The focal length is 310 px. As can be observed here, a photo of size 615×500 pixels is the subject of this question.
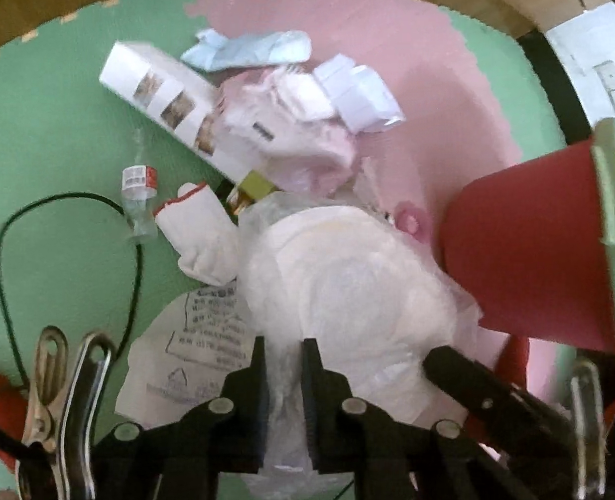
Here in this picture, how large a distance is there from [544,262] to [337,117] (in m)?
0.225

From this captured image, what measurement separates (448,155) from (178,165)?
1.190 feet

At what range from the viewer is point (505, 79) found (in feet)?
1.849

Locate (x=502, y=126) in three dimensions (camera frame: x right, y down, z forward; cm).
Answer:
(40.3, -25.5, 50.0)

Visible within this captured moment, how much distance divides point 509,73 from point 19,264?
1027 mm

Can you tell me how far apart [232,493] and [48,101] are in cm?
47.0

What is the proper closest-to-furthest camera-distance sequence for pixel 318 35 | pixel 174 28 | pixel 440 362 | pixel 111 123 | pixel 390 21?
pixel 440 362
pixel 111 123
pixel 174 28
pixel 318 35
pixel 390 21

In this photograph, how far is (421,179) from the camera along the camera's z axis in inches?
14.70

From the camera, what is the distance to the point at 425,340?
150mm

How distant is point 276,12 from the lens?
0.319m

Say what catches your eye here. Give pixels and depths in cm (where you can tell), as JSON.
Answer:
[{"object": "white carton", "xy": [165, 97], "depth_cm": 20.8}, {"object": "white glove", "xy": [200, 237], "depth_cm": 23.4}, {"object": "small clear bottle", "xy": [139, 192]}, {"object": "red bucket", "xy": [534, 252], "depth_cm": 22.2}, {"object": "clear plastic bag", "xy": [344, 297]}]

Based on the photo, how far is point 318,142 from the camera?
0.205 meters

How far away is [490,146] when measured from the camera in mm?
463

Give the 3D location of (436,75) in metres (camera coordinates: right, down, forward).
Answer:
(0.225, -0.298, 0.427)

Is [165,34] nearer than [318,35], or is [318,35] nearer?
[165,34]

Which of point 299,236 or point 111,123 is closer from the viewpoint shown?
point 299,236

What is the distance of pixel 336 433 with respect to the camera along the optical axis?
0.226 feet

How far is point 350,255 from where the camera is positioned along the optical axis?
0.159 m
